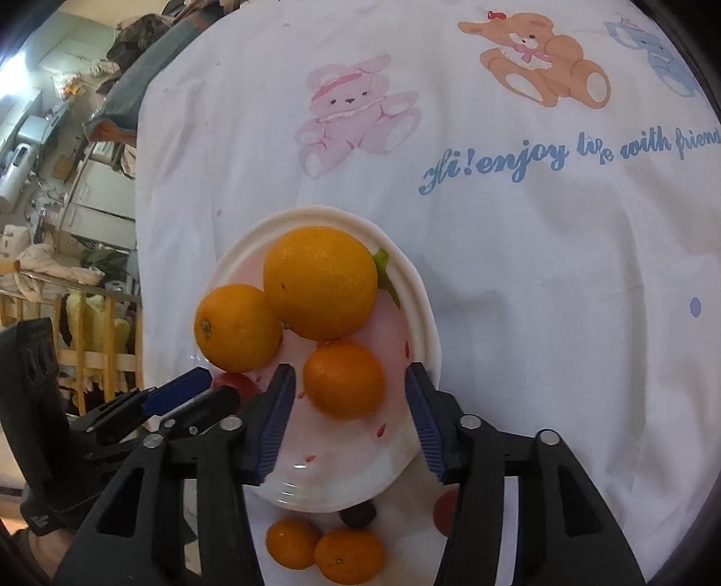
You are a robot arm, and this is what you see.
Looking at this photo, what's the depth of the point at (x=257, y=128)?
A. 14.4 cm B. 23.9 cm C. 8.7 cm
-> B.
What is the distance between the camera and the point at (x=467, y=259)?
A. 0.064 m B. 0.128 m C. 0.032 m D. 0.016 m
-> B.
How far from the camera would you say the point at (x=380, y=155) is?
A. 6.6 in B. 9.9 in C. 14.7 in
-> A.
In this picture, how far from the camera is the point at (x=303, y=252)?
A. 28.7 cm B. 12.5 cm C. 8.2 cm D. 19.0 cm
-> B.
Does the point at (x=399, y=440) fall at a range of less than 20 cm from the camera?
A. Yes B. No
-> A.
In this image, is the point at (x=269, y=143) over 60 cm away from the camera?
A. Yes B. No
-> B.
